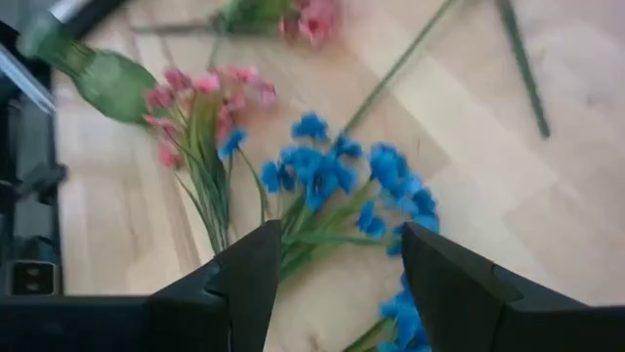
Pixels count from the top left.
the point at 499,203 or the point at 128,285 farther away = The point at 128,285
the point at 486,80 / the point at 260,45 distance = 9.6 in
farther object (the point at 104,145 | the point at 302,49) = The point at 104,145
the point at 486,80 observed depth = 9.8 in
